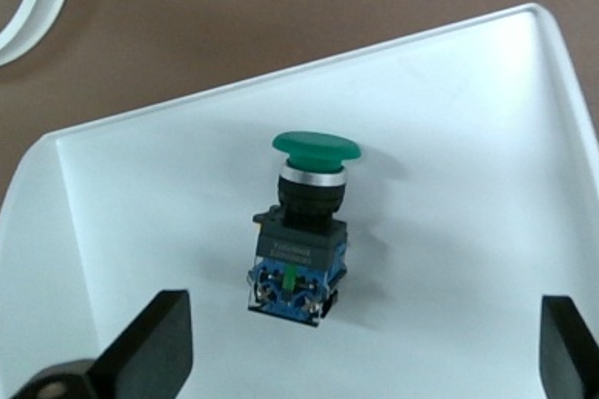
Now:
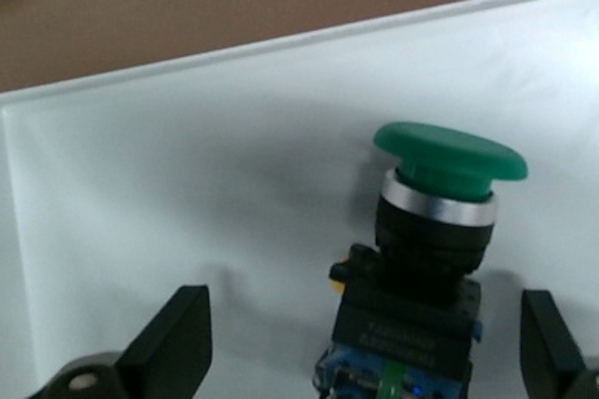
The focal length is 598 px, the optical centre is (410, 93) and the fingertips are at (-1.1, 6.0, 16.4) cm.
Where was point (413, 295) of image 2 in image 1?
[299, 227]
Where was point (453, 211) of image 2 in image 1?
[318, 179]
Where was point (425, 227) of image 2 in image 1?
[304, 189]
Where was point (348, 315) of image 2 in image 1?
[263, 240]
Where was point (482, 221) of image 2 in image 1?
[337, 183]
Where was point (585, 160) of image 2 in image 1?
[401, 145]
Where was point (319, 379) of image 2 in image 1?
[251, 278]
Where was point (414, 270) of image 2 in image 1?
[301, 213]
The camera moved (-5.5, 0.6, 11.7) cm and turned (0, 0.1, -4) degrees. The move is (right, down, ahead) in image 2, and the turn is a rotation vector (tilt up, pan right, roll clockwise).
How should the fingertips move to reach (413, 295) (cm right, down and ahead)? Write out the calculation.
Same point in image 1: (299, 227)
Lens distortion: small
Corrected for the turn = (299, 227) rotated by (0, -0.1, 4) degrees = (289, 219)
Parallax in x = 289 − 413 = -124 px
Pixels from centre = 289 − 410 = -121 px
Depth = (focal length × move right − pixels from centre × move ahead) ÷ parallax = (598 × (-5.5) − (-121) × 11.7) ÷ (-124) = (-3289 − (-1415.7)) ÷ (-124) = -1873.3 ÷ (-124) = 15.1 cm
Right of the camera = (x − centre x) × depth ÷ focal length = (413 − 410) × 15.1 ÷ 598 = 0.1 cm
Down from the camera = (y − centre y) × depth ÷ focal length = (295 − 93) × 15.1 ÷ 598 = 5.1 cm
From the fingertips = (right, down, depth) − fingertips = (0.1, 5.1, 15.1) − (-1.1, 6.0, 16.4) = (1.2, -0.9, -1.3) cm
Would closing now pinch that exact spot? yes
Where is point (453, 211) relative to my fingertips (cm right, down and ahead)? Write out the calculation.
Same point in image 1: (318, 179)
Lens distortion: small
Corrected for the turn = (318, 179) rotated by (0, -0.1, 4) degrees = (311, 172)
Parallax in x = 311 − 453 = -142 px
Pixels from centre = 311 − 410 = -99 px
Depth = (focal length × move right − pixels from centre × move ahead) ÷ parallax = (598 × (-5.5) − (-99) × 11.7) ÷ (-142) = (-3289 − (-1158.3)) ÷ (-142) = -2130.7 ÷ (-142) = 15.0 cm
Right of the camera = (x − centre x) × depth ÷ focal length = (453 − 410) × 15.0 ÷ 598 = 1.1 cm
Down from the camera = (y − centre y) × depth ÷ focal length = (211 − 93) × 15.0 ÷ 598 = 3.0 cm
From the fingertips = (right, down, depth) − fingertips = (1.1, 3.0, 15.0) − (-1.1, 6.0, 16.4) = (2.2, -3.0, -1.4) cm
Would closing now pinch that exact spot? no
